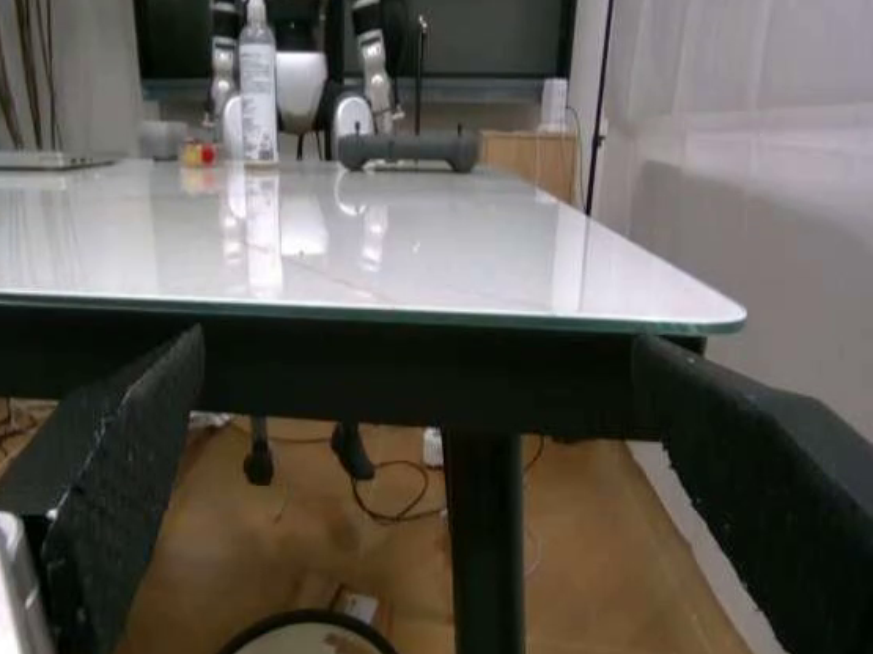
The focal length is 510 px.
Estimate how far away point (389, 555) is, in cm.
134.8
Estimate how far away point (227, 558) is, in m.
1.342
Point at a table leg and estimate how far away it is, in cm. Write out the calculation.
Pixel: (483, 475)
Opposite edges: (451, 557), (520, 554)
Size in the image = sqrt((520 - 451)^2 + (557 - 554)^2) = 69 px
True size ≈ 4.4 cm
Depth = focal length * true size / size in the image = 510 * 4.4 / 69 = 32.5 cm
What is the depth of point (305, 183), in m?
0.609
